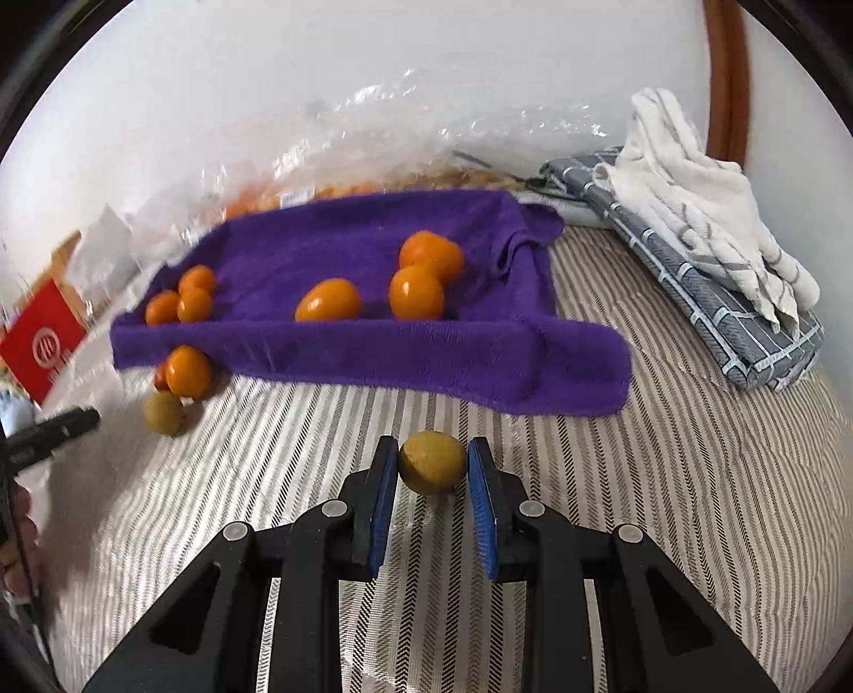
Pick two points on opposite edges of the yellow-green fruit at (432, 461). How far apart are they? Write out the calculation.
Physical span ≈ 2.4 cm
Edges: (432, 430), (432, 496)
Span in the image = 496 - 430 = 66 px
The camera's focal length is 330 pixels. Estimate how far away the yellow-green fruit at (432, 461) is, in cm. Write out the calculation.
Distance = focal length · physical span / span in the image = 330 · 2.4 / 66 = 12.0 cm
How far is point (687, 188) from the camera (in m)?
0.178
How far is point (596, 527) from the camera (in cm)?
11.0
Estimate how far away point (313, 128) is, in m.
0.352
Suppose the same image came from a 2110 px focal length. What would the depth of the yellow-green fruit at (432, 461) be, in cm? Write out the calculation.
Distance = focal length · physical span / span in the image = 2110 · 2.4 / 66 = 76.7 cm
